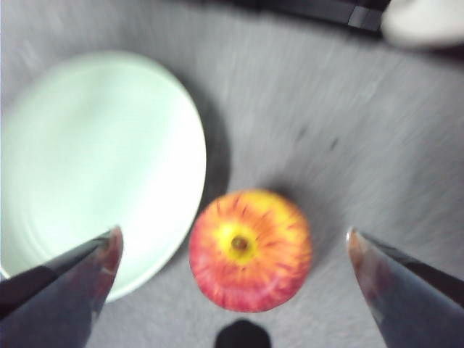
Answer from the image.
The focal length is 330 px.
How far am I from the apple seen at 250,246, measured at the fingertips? Around 44 mm.
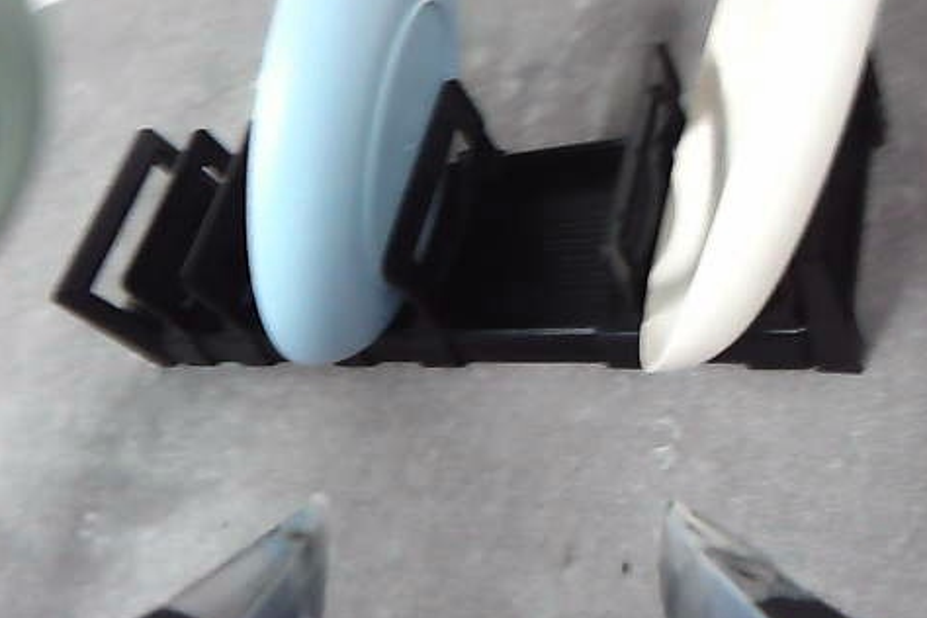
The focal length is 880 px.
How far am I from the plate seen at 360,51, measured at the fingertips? Around 208 mm.
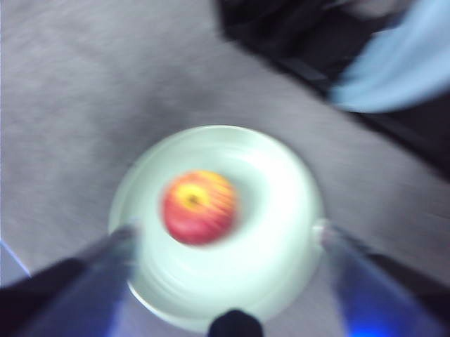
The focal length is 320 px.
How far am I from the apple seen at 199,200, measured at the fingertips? Around 132 mm.
